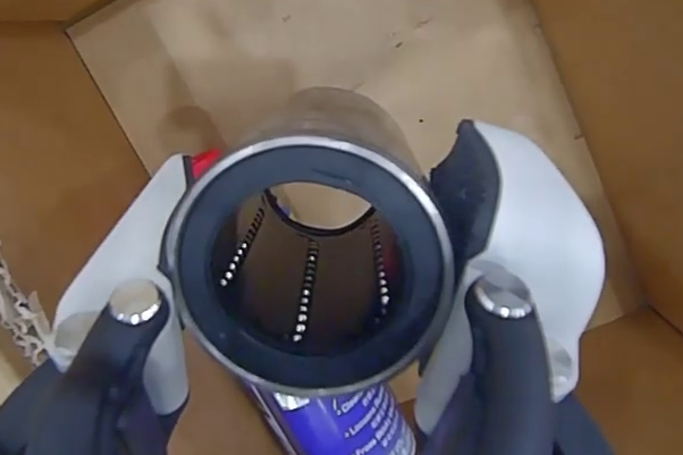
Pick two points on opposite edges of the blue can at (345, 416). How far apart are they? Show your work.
True size ≈ 6.3 cm
Edges: (286, 454), (388, 389)
Apparent size = √((388 - 286)² + (454 - 389)²) = 121 px
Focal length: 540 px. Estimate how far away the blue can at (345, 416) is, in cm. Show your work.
Depth = focal length · true size / apparent size = 540 · 6.3 / 121 = 28.1 cm
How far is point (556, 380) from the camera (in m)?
0.08
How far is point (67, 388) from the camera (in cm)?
7.8
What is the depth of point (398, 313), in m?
0.10
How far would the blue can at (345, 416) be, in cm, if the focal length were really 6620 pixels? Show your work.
Depth = focal length · true size / apparent size = 6620 · 6.3 / 121 = 344.7 cm
